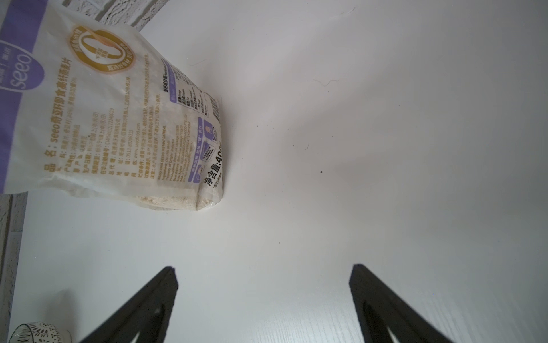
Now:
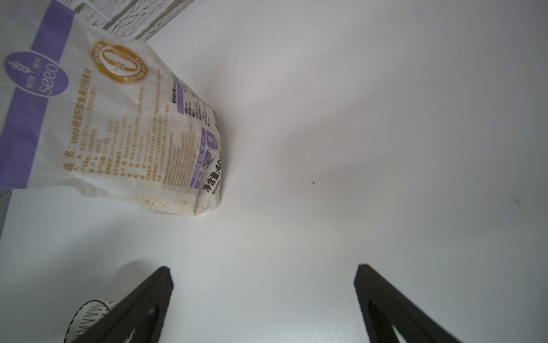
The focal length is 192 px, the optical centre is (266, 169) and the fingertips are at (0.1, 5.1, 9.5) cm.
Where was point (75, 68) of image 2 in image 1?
[51, 57]
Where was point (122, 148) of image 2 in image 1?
[109, 144]
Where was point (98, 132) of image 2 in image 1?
[82, 128]
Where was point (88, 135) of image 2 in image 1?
[70, 132]
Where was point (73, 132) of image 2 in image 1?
[53, 129]
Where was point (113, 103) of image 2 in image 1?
[97, 94]
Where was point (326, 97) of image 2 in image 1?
[333, 75]
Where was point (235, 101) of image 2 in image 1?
[235, 86]
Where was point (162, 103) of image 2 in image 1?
[152, 93]
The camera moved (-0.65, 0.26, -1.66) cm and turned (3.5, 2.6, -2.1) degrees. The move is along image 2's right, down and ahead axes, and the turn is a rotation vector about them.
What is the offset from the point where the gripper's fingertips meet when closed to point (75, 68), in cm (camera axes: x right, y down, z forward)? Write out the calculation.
Same point in image 1: (51, 57)
Lens distortion: small
Corrected for the turn = (51, 57) rotated by (-3.5, -2.6, 2.1) degrees = (43, 59)
Disparity in x = 43 - 75 = -32 px
Pixels from centre = 43 - 266 = -223 px
Depth = (focal length * move right - pixels from centre * move ahead) / disparity = (192 * (-0.65) - (-223) * (-1.66)) / (-32) = (-124.8 - 370.18) / (-32) = -494.98 / (-32) = 15.5 cm
Right of the camera ≈ -15.5 cm
Down from the camera ≈ -7.6 cm
Offset = (right, down, depth) - fingertips = (-15.5, -7.6, 15.5) - (0.1, 5.1, 9.5) = (-15.6, -12.7, 6.0) cm
Would closing now pinch that exact spot? no
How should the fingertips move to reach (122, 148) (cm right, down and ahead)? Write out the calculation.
Same point in image 1: (109, 144)
Lens distortion: small
Corrected for the turn = (109, 144) rotated by (-3.5, -2.6, 2.1) degrees = (96, 149)
Disparity in x = 96 - 122 = -26 px
Pixels from centre = 96 - 266 = -170 px
Depth = (focal length * move right - pixels from centre * move ahead) / disparity = (192 * (-0.65) - (-170) * (-1.66)) / (-26) = (-124.8 - 282.2) / (-26) = -407 / (-26) = 15.7 cm
Right of the camera = (x - centre x) * depth / focal length = (122 - 266) * 15.7 / 192 = -11.8 cm
Down from the camera = (y - centre y) * depth / focal length = (148 - 169) * 15.7 / 192 = -1.7 cm
Offset = (right, down, depth) - fingertips = (-11.8, -1.7, 15.7) - (0.1, 5.1, 9.5) = (-11.9, -6.8, 6.2) cm
Would closing now pinch that exact spot? no
